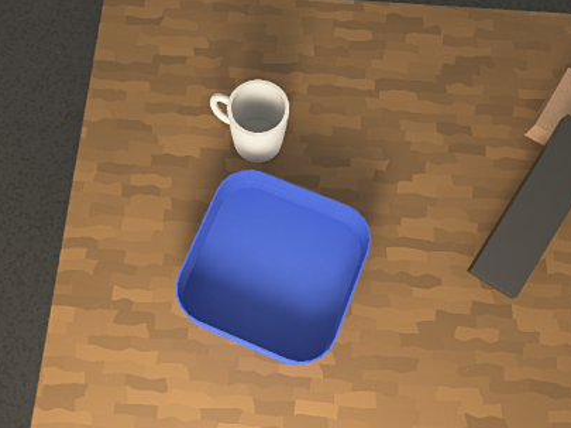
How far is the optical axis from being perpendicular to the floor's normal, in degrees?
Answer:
74
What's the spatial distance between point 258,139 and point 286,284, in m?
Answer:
0.193
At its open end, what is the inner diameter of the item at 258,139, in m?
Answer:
0.068
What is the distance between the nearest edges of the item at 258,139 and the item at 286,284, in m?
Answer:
0.031
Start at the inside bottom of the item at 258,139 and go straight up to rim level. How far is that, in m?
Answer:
0.096
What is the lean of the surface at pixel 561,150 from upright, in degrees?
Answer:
81
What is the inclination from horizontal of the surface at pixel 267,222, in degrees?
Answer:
0
